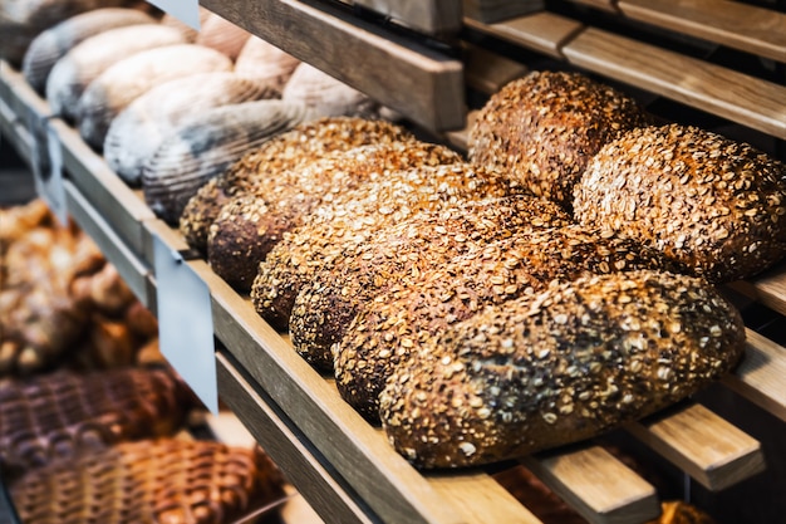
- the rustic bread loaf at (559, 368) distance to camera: 36 inches.
